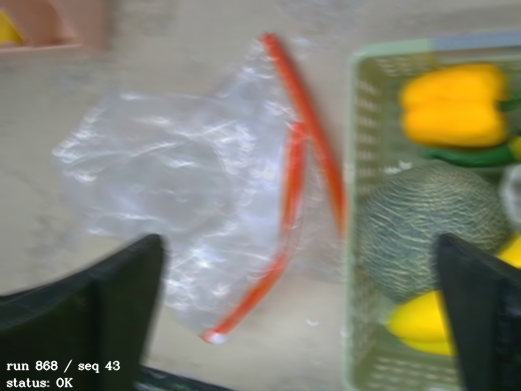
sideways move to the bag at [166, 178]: Left by 14 cm.
